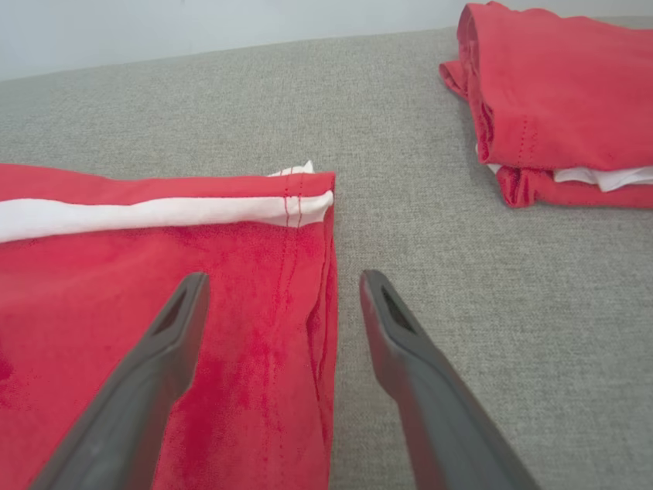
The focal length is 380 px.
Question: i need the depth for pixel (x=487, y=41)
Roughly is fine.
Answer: 21 centimetres

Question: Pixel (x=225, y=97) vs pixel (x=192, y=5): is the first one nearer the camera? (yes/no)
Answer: yes

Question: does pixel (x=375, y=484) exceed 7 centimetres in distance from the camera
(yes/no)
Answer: yes

